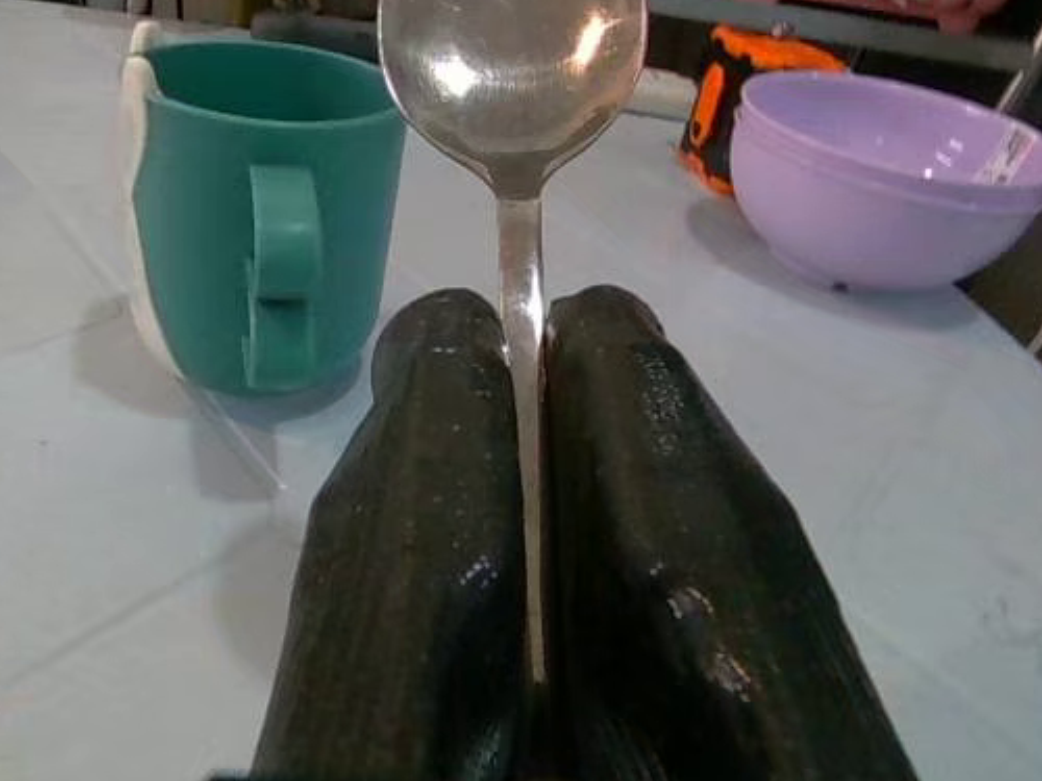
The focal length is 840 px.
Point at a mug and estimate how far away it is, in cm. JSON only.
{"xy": [263, 169], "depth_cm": 20.1}
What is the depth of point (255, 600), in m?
0.193
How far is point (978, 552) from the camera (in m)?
0.247
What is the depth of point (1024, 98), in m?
0.662
